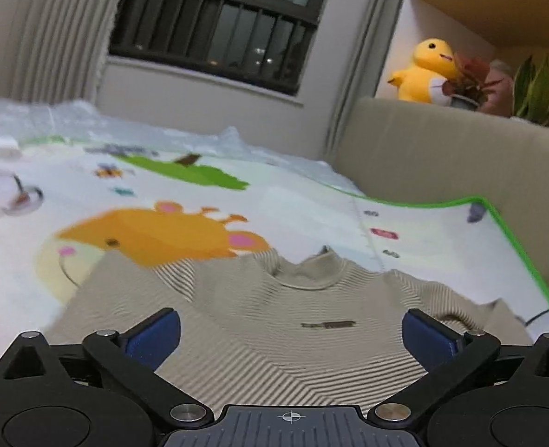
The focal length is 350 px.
Input: Work out which of the spot at x=280, y=410 and the pale pleated curtain seen at x=38, y=8 is closer to the camera.
Output: The spot at x=280, y=410.
Input: Give the depth of the yellow plush toy seen at x=426, y=71 relative to the camera.
Output: 1.166 m.
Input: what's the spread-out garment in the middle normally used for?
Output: wearing on the upper body
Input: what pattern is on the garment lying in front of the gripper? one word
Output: striped
Input: Find the depth of the beige sofa seen at x=465, y=162.
Output: 0.699 m.
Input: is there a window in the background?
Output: Yes, there's a window with dark bars at the back.
Input: Can you tell if the play mat seen at x=140, y=217 is more than 0.3 m away from the camera? Write 1 for yes and 0 for no.
Output: 1
